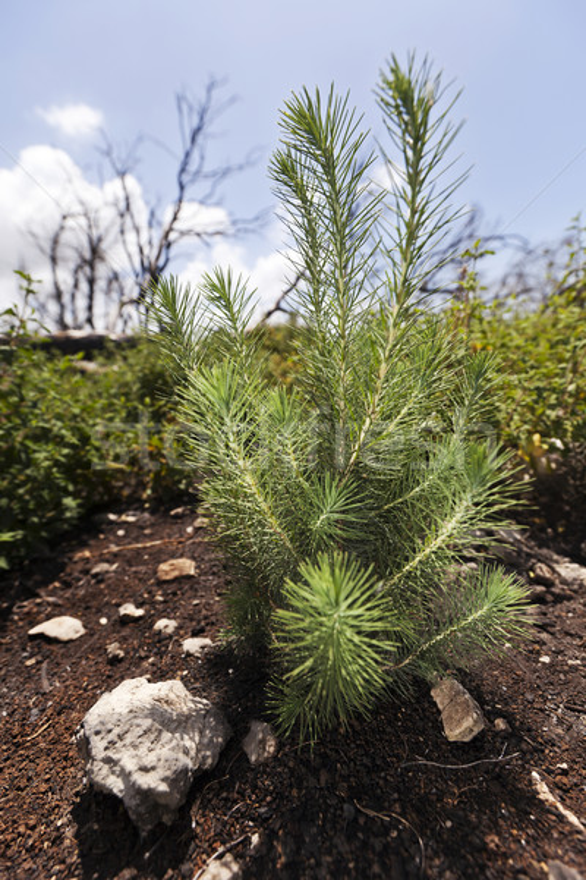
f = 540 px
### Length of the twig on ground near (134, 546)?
172 millimetres.

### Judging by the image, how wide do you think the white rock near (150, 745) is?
93 millimetres.

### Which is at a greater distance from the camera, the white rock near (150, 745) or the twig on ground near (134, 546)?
The twig on ground.

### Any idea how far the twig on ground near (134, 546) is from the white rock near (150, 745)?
386 millimetres.

